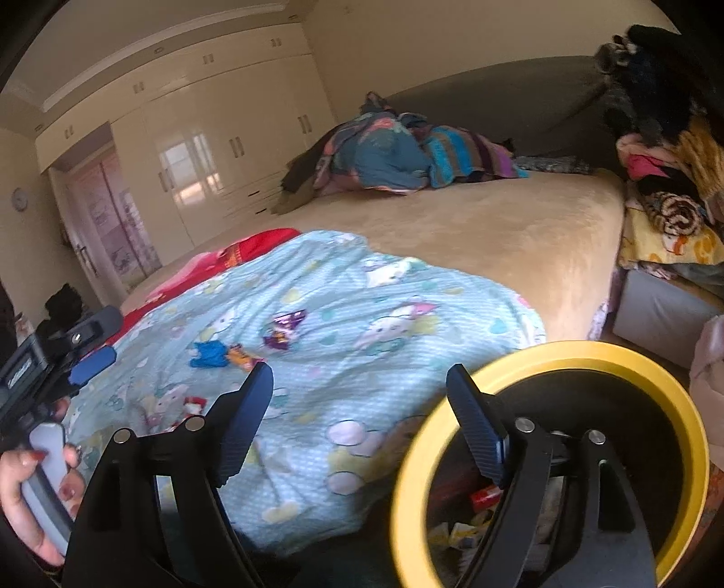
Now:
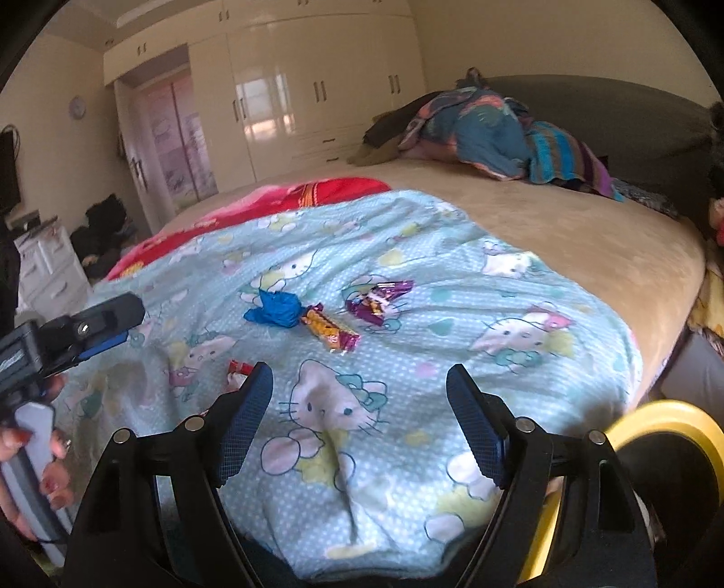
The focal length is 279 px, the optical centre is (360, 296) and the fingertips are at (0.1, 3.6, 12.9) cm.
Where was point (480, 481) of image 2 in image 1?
[362, 443]
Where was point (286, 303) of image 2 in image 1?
[215, 347]
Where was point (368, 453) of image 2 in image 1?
[271, 433]
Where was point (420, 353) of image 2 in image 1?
[309, 361]
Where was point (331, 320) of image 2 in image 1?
[245, 352]
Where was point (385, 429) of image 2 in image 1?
[286, 417]
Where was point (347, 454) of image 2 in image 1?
[257, 435]
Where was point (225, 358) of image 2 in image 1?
[182, 398]
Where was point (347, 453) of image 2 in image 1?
[258, 435]
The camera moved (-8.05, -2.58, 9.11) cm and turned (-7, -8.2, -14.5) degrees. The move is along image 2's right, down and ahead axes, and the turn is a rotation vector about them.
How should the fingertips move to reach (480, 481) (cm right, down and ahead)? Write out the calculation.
Match in image 1: (362, 443)
Lens distortion: too large to triangulate
Estimated depth ≈ 14.8 cm
Right of the camera ≈ 8.3 cm
Down from the camera ≈ 12.9 cm
From the fingertips = (right, down, depth) − fingertips = (8.3, 12.9, 14.8) − (0.1, 3.6, 12.9) = (8.2, 9.3, 1.9) cm
Between the fingers? no
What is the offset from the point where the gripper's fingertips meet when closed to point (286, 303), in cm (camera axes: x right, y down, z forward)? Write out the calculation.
Match in image 1: (215, 347)
Lens distortion: too large to triangulate
Estimated depth ≈ 29.0 cm
Right of the camera ≈ -7.9 cm
Down from the camera ≈ 0.7 cm
From the fingertips = (right, down, depth) − fingertips = (-7.9, 0.7, 29.0) − (0.1, 3.6, 12.9) = (-8.0, -2.9, 16.1) cm
Between the fingers? no
